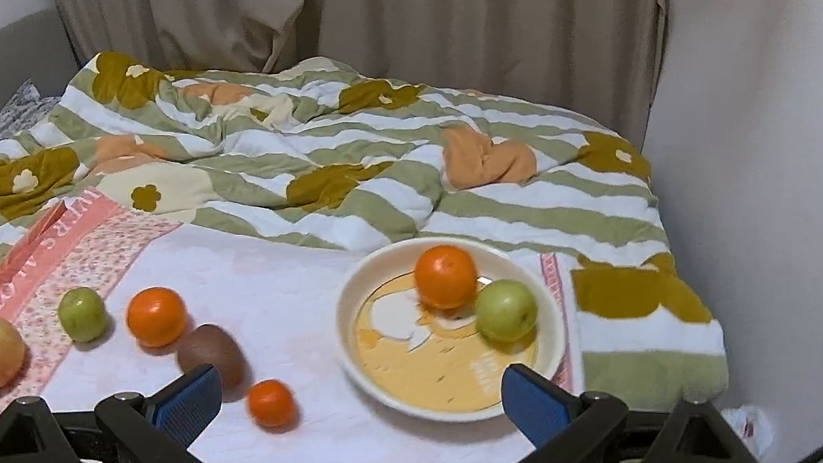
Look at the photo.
The orange fruit at column 445, row 275 width?
5.6 cm or so.

Where along the depth axis is the green apple at column 506, row 311, counting from the camera?
That's 35.8 cm.

For the log: distance between the orange fruit at column 445, row 275 and the green apple at column 506, row 311?
They're about 6.3 cm apart.

The orange fruit at column 445, row 275 — depth?
The camera is 39.2 cm from the orange fruit at column 445, row 275.

